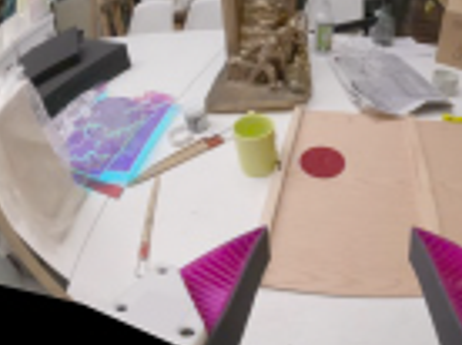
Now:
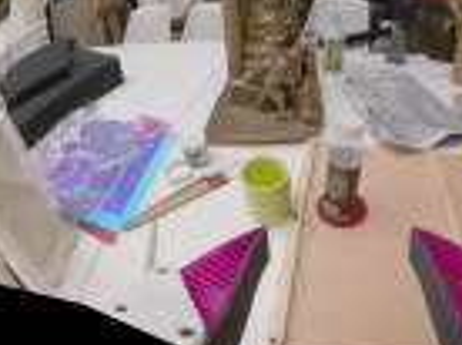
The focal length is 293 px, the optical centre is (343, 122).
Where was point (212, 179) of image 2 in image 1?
[210, 140]
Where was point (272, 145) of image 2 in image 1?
[264, 112]
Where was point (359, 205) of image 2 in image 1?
[339, 161]
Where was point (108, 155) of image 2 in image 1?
[117, 125]
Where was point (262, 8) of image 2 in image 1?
out of view
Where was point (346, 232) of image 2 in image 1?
[325, 182]
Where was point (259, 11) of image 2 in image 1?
out of view
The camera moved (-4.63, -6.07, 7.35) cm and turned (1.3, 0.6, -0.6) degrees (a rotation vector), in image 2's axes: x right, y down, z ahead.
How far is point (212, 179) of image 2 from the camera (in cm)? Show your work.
In image 1: (210, 140)
Lens distortion: too large to triangulate
Estimated depth: about 51.9 cm
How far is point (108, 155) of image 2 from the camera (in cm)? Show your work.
In image 1: (117, 125)
Lens distortion: too large to triangulate
Estimated depth: about 47.9 cm
